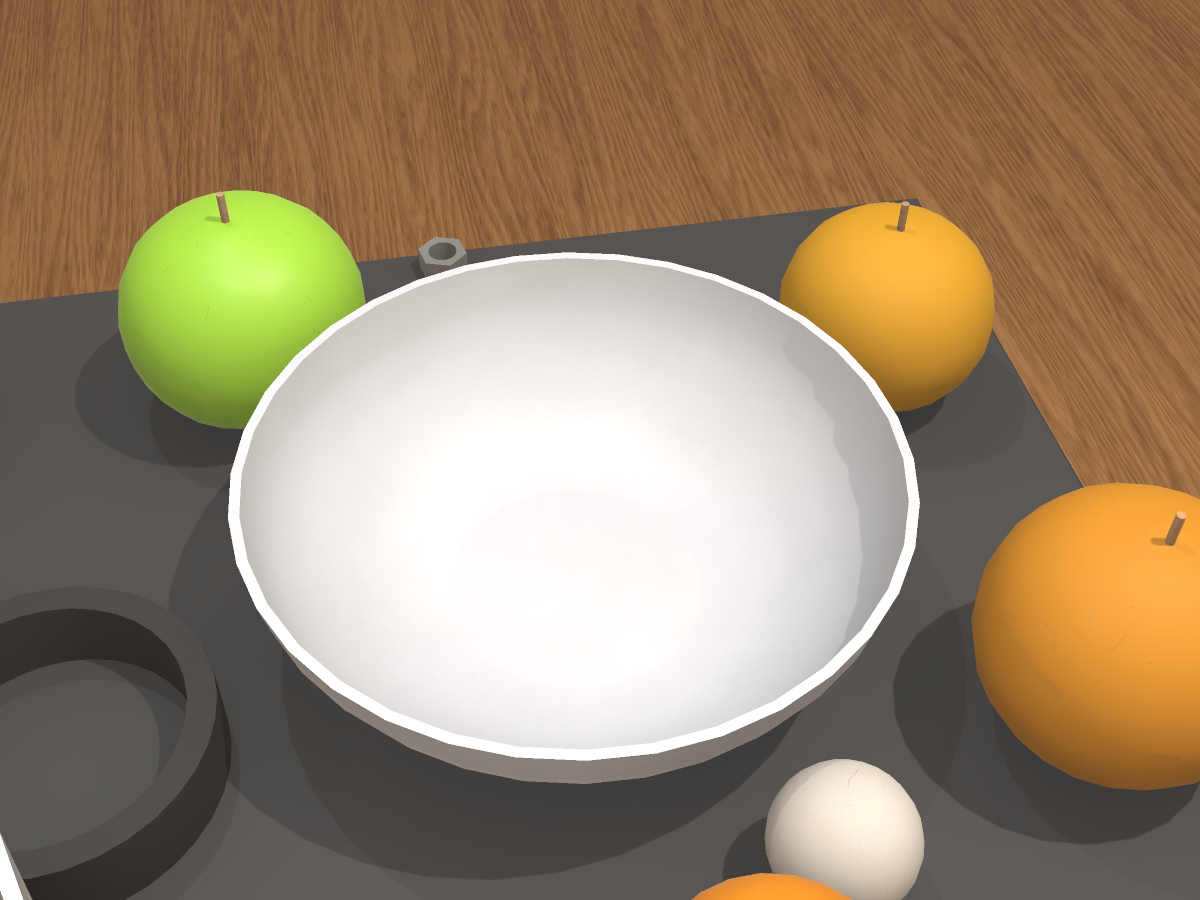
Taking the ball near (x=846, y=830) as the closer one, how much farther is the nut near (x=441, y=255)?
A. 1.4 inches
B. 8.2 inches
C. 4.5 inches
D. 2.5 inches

B. 8.2 inches

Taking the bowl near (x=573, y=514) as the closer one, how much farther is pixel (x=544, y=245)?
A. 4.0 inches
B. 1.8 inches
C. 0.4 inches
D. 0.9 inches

A. 4.0 inches

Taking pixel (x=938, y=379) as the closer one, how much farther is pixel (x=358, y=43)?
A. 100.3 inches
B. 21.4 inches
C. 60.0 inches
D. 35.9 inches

C. 60.0 inches

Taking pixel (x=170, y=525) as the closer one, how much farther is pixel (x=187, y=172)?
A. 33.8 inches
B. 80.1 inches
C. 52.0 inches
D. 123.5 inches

C. 52.0 inches

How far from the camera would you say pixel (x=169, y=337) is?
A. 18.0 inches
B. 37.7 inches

A. 18.0 inches

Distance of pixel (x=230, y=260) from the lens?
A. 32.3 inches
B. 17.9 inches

B. 17.9 inches

